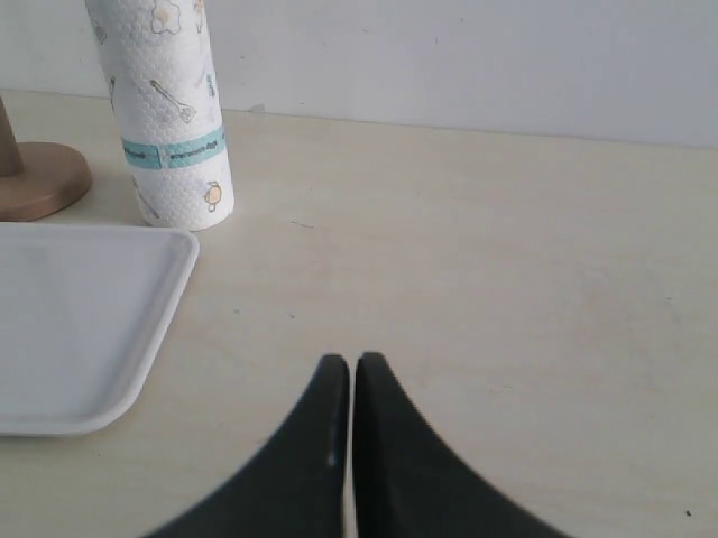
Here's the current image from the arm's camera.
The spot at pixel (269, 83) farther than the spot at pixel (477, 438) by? around 347 mm
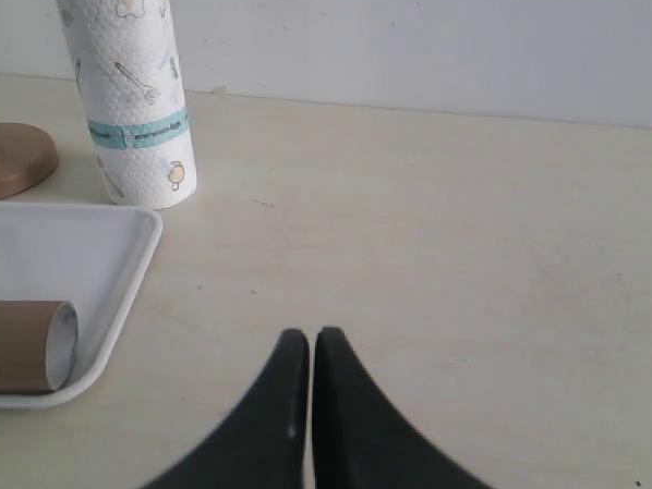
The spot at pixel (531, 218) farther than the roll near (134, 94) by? around 71 mm
